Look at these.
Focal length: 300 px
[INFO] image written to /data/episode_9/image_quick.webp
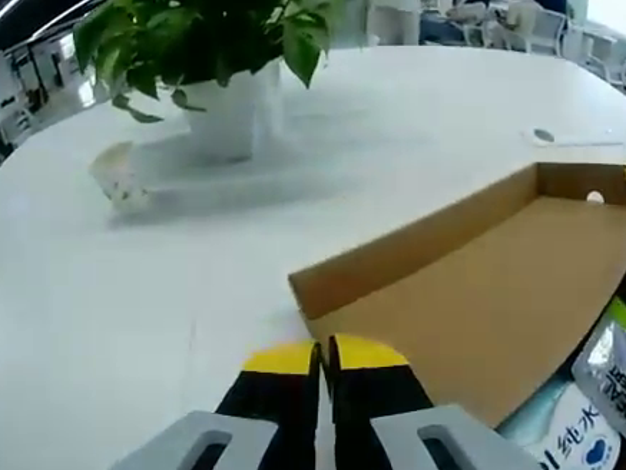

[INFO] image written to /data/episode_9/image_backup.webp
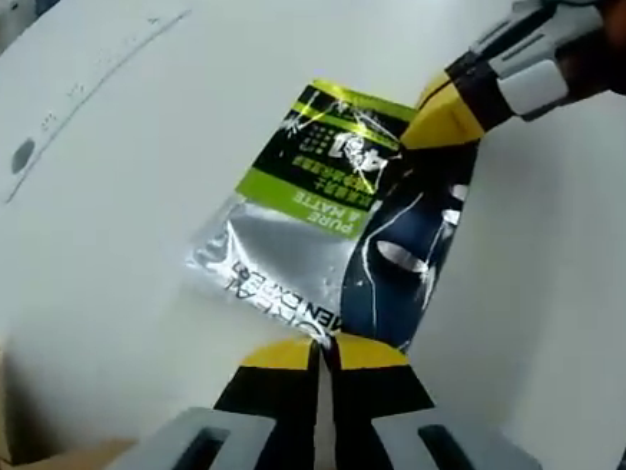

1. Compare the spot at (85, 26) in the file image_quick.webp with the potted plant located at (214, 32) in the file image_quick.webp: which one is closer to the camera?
spot at (85, 26) in the file image_quick.webp
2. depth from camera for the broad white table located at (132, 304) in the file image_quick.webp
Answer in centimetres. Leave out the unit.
25.9
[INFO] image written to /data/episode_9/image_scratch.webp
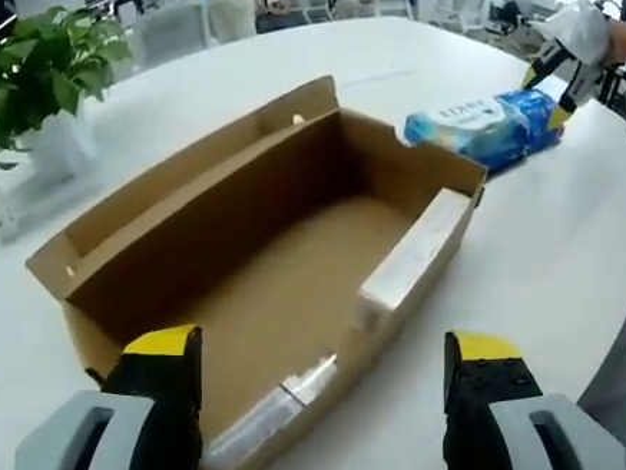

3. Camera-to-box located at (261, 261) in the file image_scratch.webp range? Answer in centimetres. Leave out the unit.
27.3
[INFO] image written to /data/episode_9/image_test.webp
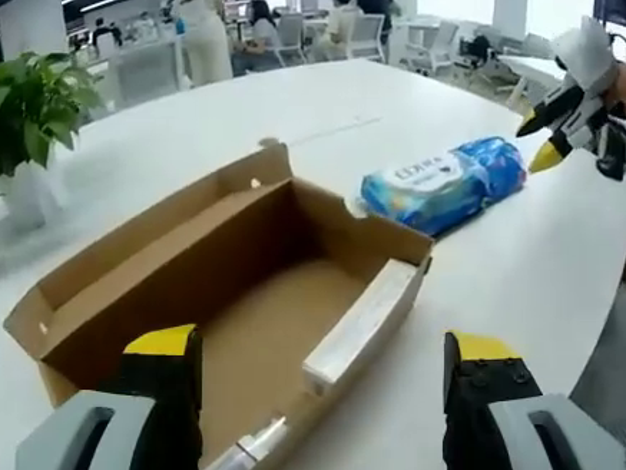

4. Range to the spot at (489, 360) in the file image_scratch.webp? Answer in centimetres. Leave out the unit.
7.8
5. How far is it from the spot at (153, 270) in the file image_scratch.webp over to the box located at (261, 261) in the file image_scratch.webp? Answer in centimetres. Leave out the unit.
9.9
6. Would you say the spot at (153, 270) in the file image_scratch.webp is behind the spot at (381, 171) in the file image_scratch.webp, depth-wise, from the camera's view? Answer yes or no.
No.
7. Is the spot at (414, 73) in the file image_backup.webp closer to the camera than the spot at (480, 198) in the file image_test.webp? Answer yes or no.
Yes.
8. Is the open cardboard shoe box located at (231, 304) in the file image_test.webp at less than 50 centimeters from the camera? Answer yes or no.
Yes.
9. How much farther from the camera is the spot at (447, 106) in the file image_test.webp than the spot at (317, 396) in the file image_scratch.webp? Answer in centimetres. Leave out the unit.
52.6
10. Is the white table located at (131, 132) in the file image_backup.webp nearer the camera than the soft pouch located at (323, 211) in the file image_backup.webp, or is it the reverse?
soft pouch
